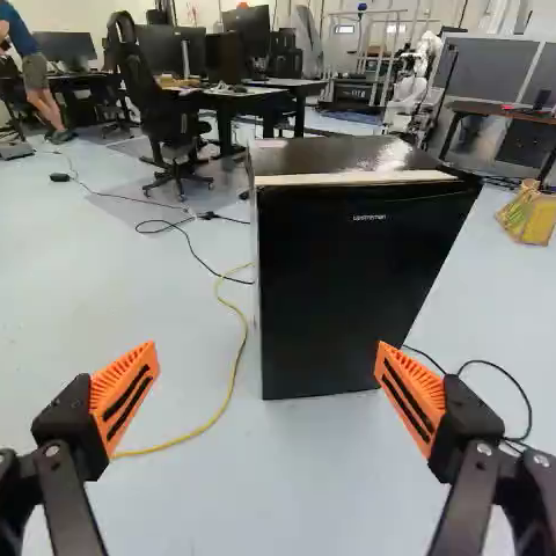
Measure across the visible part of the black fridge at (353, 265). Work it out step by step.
Physical span ≈ 46.4 cm
Edges: (256, 269), (442, 263)
Span in pixels = √((442 − 256)² + (269 − 263)²) = 186 px
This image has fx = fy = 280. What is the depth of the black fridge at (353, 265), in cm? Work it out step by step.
Depth = focal length × physical span ÷ span in pixels = 280 × 46.4 ÷ 186 = 69.8 cm
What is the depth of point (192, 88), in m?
1.930
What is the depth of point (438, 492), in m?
0.809
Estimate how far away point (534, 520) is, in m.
0.088
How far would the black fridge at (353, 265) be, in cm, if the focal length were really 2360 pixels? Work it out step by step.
Depth = focal length × physical span ÷ span in pixels = 2360 × 46.4 ÷ 186 = 588.7 cm
